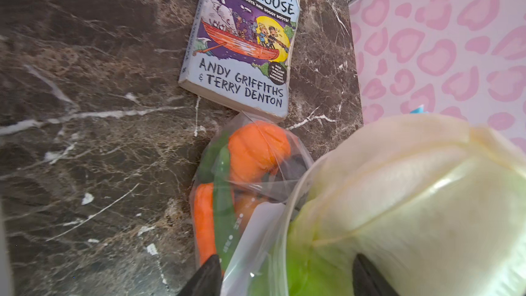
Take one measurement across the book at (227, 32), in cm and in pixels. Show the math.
True span ≈ 13.3 cm
Endpoints: (193, 24), (291, 49)
Span in pixels = √((291 - 193)² + (49 - 24)²) = 101 px
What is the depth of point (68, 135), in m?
0.17
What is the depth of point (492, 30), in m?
0.40
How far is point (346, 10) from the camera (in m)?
0.51
